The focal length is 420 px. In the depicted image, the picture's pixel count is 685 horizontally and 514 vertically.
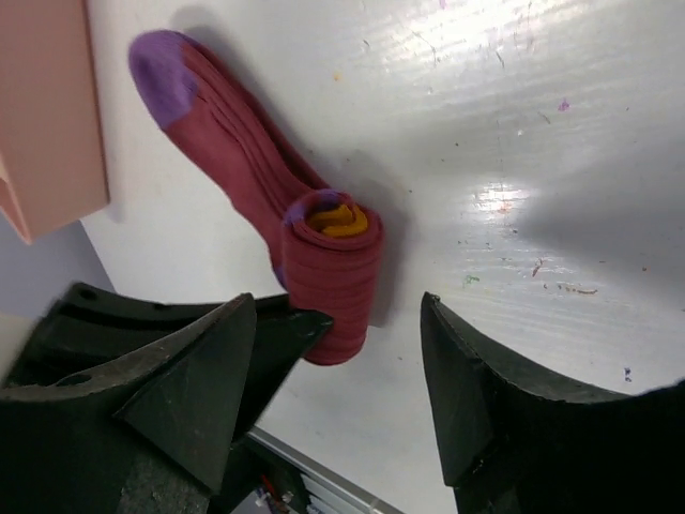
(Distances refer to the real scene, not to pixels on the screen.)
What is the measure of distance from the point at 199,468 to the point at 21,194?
37.3 centimetres

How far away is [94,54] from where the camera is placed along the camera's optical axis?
33.4 cm

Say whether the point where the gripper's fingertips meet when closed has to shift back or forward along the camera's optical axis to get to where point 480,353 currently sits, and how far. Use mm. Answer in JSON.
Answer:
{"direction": "back", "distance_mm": 57}

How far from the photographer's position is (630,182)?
0.430 ft

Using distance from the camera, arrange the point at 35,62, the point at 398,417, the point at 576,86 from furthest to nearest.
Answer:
the point at 35,62 → the point at 398,417 → the point at 576,86

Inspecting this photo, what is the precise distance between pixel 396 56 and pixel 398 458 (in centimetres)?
25.7

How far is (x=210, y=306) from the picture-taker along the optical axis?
0.687 feet

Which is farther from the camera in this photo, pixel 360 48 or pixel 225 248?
pixel 225 248

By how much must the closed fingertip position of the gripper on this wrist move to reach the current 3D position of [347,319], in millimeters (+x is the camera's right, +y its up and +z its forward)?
(3, -14, 64)

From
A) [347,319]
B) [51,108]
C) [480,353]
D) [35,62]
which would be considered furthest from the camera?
[51,108]

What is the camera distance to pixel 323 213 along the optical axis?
0.628 ft

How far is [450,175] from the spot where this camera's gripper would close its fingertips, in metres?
0.072

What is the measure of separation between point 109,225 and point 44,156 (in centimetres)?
15.8

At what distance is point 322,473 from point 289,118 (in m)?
0.327

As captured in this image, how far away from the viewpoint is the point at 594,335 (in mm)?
161

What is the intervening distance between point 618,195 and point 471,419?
9.6cm

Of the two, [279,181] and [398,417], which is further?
[398,417]

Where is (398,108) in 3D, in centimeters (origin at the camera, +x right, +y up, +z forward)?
(2.0, 6.1, 17.5)

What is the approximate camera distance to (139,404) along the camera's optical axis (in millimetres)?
70

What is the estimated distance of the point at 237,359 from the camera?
4.98 inches

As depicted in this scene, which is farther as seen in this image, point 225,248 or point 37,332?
point 225,248

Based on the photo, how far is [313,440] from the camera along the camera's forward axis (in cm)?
37.9

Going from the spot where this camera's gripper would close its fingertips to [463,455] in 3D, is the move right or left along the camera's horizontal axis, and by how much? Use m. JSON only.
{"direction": "right", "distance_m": 0.030}

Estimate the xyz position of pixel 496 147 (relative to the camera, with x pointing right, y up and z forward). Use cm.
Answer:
(5.4, 4.0, 15.5)

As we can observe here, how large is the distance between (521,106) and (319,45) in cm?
9.5

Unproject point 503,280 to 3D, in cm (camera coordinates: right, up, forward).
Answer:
(6.4, -1.1, 17.7)

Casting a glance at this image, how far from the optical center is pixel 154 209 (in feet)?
1.272
